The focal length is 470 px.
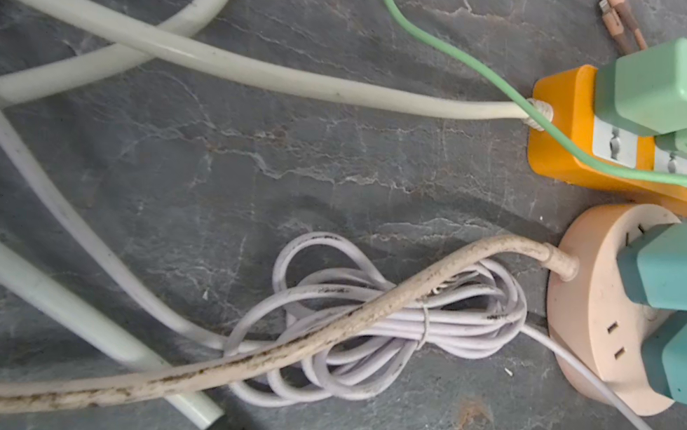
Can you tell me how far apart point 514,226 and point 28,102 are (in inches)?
7.30

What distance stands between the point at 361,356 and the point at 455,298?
41 mm

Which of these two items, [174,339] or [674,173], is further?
[674,173]

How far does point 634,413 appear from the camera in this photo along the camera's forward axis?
19.6 centimetres

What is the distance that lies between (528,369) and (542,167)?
0.306ft

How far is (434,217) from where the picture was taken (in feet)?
0.676

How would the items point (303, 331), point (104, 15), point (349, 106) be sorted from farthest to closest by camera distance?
point (349, 106)
point (303, 331)
point (104, 15)

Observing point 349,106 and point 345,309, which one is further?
point 349,106

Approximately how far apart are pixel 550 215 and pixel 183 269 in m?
0.166

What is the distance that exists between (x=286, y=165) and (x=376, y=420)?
10.0 centimetres

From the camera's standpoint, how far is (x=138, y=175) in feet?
0.561

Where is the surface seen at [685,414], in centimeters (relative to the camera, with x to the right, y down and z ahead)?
(21.6, 12.1, 26.6)

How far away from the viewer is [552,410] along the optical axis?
22.8 cm

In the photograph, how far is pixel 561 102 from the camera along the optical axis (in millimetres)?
204

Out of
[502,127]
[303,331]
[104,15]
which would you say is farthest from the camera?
[502,127]

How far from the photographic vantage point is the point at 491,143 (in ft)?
0.710

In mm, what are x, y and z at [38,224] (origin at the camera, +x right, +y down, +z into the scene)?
(-83, 1, 164)

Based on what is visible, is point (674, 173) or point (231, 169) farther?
point (674, 173)

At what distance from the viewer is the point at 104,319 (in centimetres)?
15.9

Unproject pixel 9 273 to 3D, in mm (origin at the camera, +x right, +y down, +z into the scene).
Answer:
(-79, 12, 147)

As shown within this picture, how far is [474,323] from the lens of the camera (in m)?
0.185

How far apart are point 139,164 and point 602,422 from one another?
246 mm

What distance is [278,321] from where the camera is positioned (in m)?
0.186
